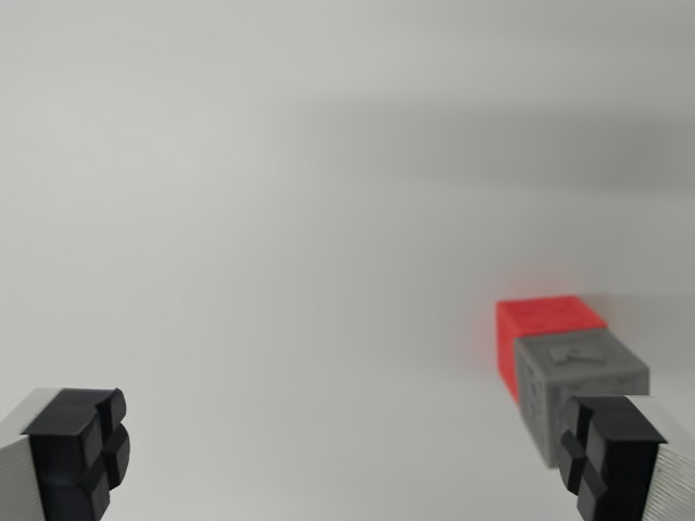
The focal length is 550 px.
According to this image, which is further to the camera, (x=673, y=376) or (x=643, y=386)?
(x=673, y=376)

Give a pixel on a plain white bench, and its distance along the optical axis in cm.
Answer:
(273, 218), 36.7 cm

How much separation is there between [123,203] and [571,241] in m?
0.299

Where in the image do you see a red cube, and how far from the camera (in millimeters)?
(538, 331), 331 millimeters

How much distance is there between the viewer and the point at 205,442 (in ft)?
1.356

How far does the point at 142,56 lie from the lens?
34.0 centimetres

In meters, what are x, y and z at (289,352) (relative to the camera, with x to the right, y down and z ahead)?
(-0.047, 0.064, 0.393)

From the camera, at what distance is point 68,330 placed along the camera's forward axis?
38.9 centimetres

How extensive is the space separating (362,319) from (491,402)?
114mm

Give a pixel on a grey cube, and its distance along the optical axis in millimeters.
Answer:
[576, 380], 285 millimeters

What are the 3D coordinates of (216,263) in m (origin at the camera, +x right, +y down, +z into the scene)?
(-0.095, 0.001, 0.375)

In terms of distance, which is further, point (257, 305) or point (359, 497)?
point (359, 497)

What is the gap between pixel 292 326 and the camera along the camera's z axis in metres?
0.388

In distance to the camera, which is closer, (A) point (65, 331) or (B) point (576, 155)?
(B) point (576, 155)

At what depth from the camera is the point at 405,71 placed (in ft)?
1.118

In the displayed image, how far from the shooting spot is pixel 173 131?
35.2cm

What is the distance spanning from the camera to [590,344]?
313 millimetres

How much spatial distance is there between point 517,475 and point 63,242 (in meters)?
0.367

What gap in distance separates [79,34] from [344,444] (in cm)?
32.8

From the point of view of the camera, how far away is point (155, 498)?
427 millimetres
